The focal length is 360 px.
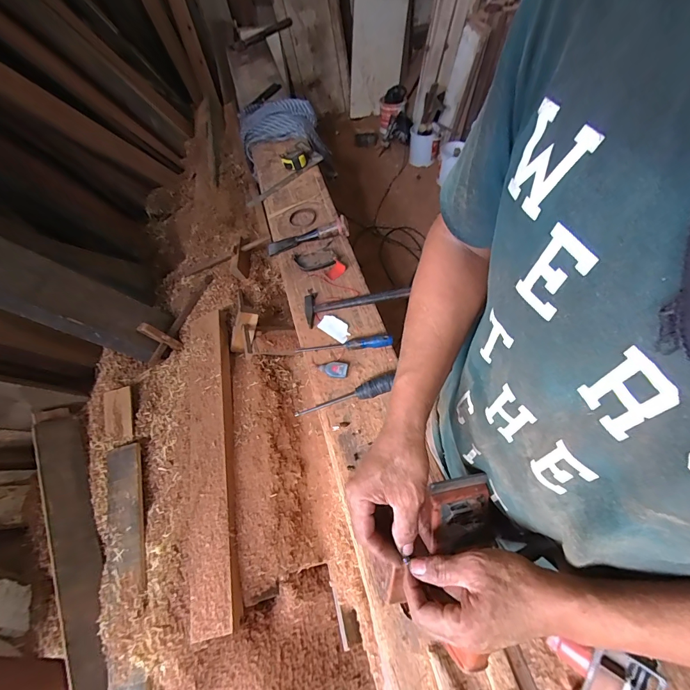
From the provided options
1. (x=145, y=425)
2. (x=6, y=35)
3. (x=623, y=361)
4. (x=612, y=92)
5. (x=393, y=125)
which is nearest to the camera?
(x=612, y=92)

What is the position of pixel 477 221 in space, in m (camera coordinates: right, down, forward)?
(0.134, -0.124, 0.361)

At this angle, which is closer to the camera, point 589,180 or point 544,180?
point 589,180

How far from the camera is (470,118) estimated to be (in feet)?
7.055

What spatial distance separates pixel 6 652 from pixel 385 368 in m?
1.010

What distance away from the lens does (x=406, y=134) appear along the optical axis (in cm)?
237.5

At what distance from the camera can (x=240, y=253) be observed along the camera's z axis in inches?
47.01

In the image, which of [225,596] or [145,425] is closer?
[225,596]

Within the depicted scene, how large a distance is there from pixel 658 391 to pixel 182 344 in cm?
111.3

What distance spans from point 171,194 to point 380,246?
101.8 cm

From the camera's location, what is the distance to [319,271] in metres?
0.940

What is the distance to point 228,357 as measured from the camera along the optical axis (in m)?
0.993

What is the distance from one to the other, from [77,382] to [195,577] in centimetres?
69.2

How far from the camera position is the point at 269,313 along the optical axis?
1128 mm

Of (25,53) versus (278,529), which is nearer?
(278,529)

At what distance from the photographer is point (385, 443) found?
1.232ft

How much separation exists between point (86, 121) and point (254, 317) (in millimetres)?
1100

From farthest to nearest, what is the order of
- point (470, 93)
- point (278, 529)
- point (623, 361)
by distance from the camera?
point (470, 93) > point (278, 529) > point (623, 361)

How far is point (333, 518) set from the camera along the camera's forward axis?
827mm

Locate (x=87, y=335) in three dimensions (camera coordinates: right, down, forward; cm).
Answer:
(-69.6, -2.7, 96.8)

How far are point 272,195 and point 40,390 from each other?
84.4 centimetres

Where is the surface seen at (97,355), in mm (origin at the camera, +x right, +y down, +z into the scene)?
(-766, 33, 1110)

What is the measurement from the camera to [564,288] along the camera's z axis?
0.227 metres
